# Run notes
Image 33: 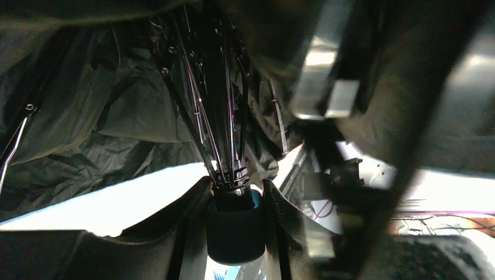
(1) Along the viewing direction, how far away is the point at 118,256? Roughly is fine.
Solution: 0.03 metres
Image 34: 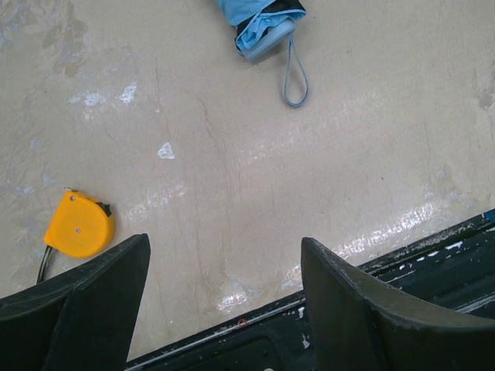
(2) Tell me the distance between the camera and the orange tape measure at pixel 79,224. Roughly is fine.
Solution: 0.31 metres
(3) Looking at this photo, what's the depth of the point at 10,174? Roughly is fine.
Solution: 0.33 metres
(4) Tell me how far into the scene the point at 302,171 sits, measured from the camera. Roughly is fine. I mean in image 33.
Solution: 0.61 metres
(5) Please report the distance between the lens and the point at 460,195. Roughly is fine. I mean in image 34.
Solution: 0.34 metres
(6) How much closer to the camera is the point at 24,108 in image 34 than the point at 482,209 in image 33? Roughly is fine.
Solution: 0.35 metres
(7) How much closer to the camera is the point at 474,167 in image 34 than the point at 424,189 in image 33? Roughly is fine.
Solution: 0.42 metres
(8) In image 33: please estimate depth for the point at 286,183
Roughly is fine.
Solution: 0.53 metres
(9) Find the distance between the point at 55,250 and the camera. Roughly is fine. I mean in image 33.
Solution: 0.03 metres
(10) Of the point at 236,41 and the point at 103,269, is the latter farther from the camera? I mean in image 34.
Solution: No
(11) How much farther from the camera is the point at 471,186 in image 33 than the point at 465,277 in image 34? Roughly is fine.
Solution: 0.36 metres
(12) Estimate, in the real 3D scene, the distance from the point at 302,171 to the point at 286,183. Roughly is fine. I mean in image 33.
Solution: 0.10 metres
